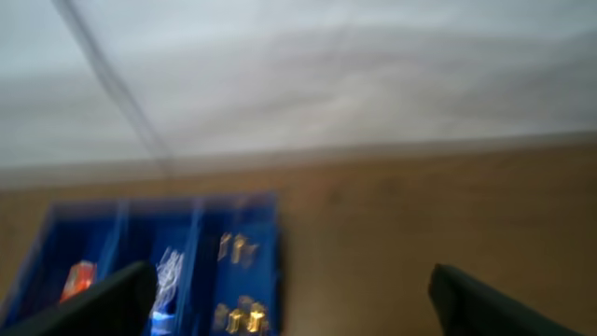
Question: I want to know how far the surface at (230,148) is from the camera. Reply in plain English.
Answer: Somewhere near 488 mm.

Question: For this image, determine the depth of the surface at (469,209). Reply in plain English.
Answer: The camera is 444 mm from the surface at (469,209).

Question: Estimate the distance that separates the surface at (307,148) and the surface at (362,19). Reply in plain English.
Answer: Somewhere around 220 mm.

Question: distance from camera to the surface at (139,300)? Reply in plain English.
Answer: Its depth is about 85 mm.

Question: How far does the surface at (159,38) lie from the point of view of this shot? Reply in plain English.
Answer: That's 330 mm.

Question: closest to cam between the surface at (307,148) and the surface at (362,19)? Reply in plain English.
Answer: It's the surface at (362,19).

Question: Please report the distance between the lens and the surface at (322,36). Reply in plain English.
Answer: It's roughly 330 mm from the lens.

